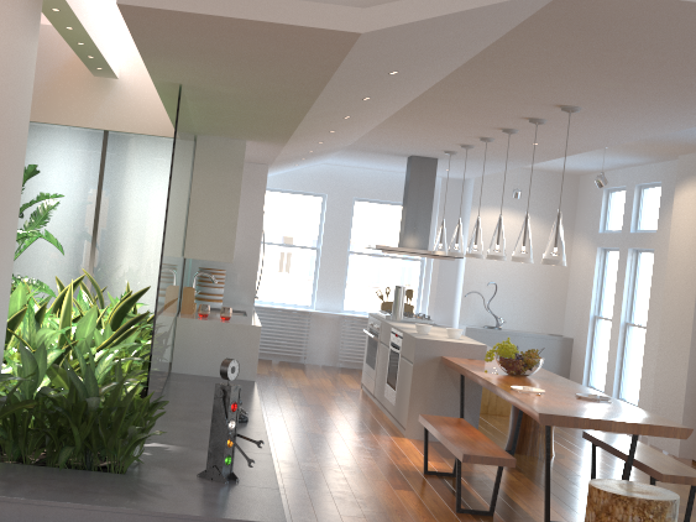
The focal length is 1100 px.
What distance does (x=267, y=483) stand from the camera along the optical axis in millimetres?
5125

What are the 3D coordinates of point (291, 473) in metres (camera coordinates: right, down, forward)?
(-0.37, 1.38, 7.19)

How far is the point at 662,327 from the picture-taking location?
411 inches

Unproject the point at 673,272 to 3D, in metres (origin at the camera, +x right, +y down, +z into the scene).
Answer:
(2.99, 0.10, 10.31)

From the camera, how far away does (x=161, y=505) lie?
447cm

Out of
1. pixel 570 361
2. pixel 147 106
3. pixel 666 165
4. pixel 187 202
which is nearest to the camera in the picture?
pixel 187 202

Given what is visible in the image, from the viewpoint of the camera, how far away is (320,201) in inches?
551

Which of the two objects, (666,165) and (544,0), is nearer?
(544,0)

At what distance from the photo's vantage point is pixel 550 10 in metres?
4.38

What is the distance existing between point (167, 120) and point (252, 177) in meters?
2.11

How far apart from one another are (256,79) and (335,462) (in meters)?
3.36

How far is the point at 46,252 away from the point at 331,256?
5281 mm

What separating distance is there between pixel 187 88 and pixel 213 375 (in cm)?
335

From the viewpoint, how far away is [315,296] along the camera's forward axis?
1390cm

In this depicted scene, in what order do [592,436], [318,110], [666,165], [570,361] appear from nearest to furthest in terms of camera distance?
[318,110] < [592,436] < [666,165] < [570,361]

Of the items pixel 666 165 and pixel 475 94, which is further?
pixel 666 165

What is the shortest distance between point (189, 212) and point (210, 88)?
294 centimetres

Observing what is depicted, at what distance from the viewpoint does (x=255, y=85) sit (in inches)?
218

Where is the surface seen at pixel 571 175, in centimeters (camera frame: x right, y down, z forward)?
(275, -106, 1366)

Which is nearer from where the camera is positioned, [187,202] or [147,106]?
[187,202]

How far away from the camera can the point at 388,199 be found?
14.0 m

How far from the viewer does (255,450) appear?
231 inches

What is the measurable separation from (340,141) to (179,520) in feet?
19.7
